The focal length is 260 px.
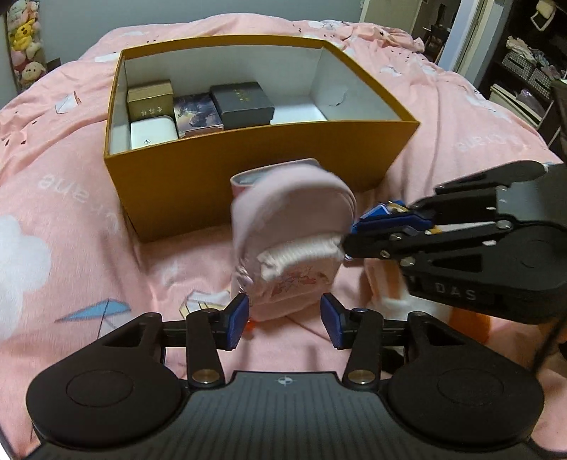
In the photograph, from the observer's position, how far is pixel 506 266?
76 mm

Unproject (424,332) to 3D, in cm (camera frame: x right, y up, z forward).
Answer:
(4.8, -3.3, 7.7)

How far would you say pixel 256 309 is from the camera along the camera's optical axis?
6.85 inches

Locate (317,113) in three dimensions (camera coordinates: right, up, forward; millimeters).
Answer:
(54, 199, 390)

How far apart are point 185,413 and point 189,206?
191 mm

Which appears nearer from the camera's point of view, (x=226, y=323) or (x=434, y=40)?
(x=226, y=323)

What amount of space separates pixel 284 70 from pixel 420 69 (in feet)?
2.204

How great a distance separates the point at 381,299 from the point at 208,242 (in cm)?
15.8

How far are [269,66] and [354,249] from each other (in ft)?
1.049

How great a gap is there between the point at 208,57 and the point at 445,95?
0.379m

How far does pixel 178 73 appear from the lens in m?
0.283

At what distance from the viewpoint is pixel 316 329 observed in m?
0.212

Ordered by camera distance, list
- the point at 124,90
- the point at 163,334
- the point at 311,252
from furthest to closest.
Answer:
1. the point at 124,90
2. the point at 311,252
3. the point at 163,334

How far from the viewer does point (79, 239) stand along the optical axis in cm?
14.0

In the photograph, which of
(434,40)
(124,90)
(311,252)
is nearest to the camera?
(311,252)

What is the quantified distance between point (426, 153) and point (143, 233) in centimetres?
32.9

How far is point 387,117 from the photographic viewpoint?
27.7cm

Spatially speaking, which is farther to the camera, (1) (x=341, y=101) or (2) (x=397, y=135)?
(1) (x=341, y=101)

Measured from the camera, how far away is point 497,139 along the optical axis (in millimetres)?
252

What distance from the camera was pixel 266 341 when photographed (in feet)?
0.650

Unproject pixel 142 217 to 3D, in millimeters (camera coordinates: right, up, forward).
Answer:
(-119, 17, 199)

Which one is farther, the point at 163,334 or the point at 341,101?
the point at 341,101

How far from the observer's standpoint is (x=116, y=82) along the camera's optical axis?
0.182 meters
